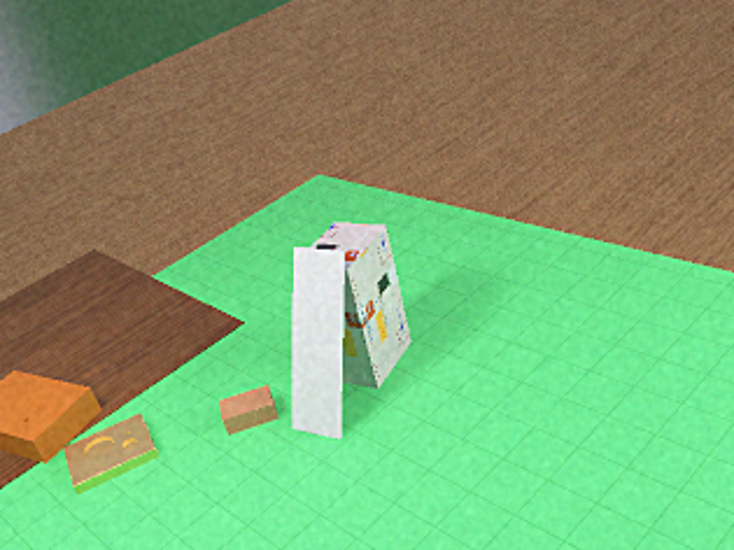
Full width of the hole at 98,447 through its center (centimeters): 3.2 cm
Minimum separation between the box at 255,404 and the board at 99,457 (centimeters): 7.1 cm
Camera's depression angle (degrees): 31 degrees
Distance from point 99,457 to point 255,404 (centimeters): 16.4 cm
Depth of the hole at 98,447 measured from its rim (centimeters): 0.5 cm
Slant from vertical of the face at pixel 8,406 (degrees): 90 degrees
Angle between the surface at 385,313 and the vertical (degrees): 0 degrees
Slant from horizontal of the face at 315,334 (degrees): 63 degrees
